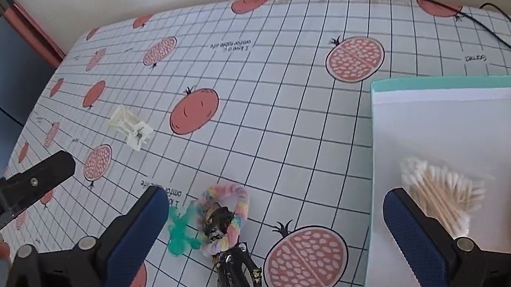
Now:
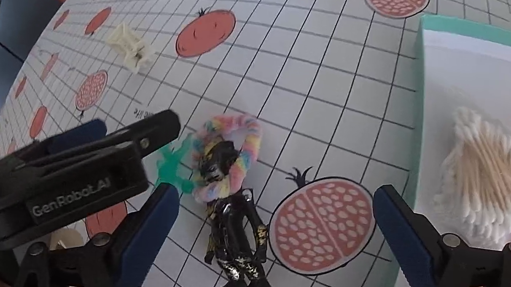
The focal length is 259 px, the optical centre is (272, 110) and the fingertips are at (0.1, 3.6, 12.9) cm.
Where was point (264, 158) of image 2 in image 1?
[253, 217]
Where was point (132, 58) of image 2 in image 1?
[134, 137]
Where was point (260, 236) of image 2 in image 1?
[255, 276]
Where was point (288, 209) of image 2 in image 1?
[277, 254]
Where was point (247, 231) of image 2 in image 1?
[246, 274]
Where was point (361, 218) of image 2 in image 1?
[335, 255]
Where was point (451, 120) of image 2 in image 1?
[400, 170]
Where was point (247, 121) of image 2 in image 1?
[237, 189]
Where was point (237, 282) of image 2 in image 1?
out of view
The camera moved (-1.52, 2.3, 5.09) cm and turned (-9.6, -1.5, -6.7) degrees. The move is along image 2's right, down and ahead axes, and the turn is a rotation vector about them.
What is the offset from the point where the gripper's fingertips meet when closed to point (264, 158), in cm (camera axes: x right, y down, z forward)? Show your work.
In image 1: (253, 217)
Lens distortion: too large to triangulate
Estimated depth ≈ 20.2 cm
Right of the camera = (x - centre x) * depth / focal length = (264 - 272) * 20.2 / 259 = -0.6 cm
Down from the camera = (y - centre y) * depth / focal length = (158 - 110) * 20.2 / 259 = 3.7 cm
Offset = (right, down, depth) - fingertips = (-0.6, 3.7, 20.2) - (0.1, 3.6, 12.9) = (-0.7, 0.1, 7.3) cm
Would the fingertips close on that exact spot? no
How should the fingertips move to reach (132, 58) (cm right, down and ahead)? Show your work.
In image 1: (134, 137)
Lens distortion: too large to triangulate
Estimated depth ≈ 26.8 cm
Right of the camera ≈ -16.4 cm
Down from the camera ≈ -6.0 cm
Offset = (right, down, depth) - fingertips = (-16.4, -6.0, 26.8) - (0.1, 3.6, 12.9) = (-16.5, -9.6, 13.9) cm
Would the fingertips close on that exact spot? no
